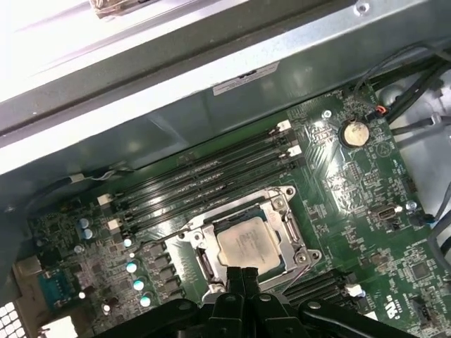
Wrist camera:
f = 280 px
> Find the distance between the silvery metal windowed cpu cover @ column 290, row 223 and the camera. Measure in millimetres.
around 219 millimetres
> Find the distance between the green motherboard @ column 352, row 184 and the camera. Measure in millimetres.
around 226 millimetres
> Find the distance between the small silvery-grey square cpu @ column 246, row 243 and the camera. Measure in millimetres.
around 217 millimetres
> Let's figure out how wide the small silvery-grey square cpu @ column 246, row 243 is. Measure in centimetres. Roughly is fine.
around 5 centimetres
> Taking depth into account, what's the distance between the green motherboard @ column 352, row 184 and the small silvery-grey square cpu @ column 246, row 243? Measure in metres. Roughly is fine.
around 0.10 metres
